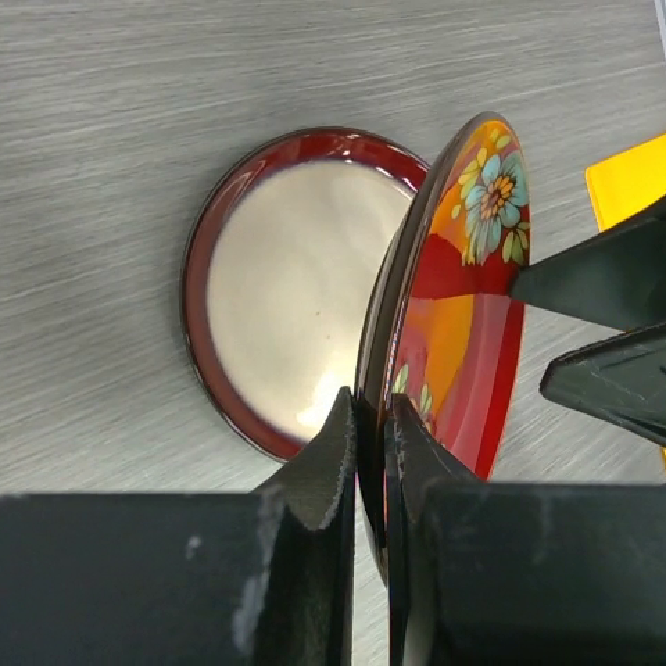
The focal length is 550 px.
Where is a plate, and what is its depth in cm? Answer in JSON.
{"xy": [290, 239], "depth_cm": 30.8}
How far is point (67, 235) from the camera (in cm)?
26.0
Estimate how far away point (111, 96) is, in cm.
26.9
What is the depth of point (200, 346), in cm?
27.7
